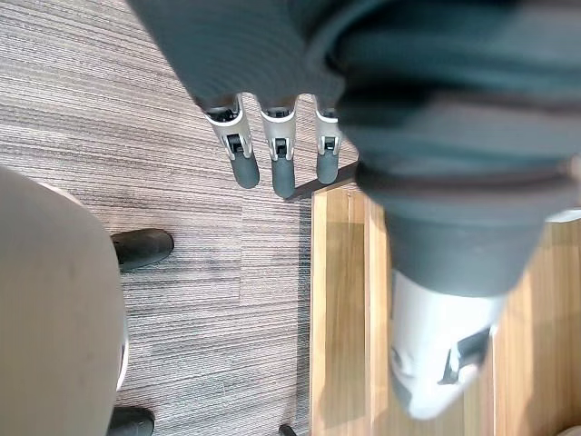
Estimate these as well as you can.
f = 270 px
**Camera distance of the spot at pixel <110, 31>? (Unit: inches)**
19

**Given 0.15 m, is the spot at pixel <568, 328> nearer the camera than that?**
no

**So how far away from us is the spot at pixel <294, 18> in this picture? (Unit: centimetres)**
5

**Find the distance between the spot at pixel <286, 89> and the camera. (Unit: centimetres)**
8

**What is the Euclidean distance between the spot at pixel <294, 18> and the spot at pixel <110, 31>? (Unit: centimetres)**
61

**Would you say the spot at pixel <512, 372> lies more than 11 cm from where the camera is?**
yes

